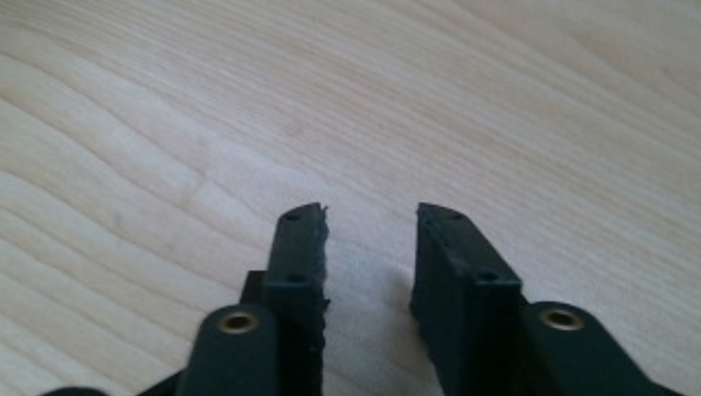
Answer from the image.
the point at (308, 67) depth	14.9 centimeters
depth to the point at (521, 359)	6.6 centimeters
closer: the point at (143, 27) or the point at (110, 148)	the point at (110, 148)
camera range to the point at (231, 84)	14.3 centimeters
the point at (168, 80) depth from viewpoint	14.3 centimeters
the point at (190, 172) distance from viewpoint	12.6 centimeters
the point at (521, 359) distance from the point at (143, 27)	14.9 centimeters
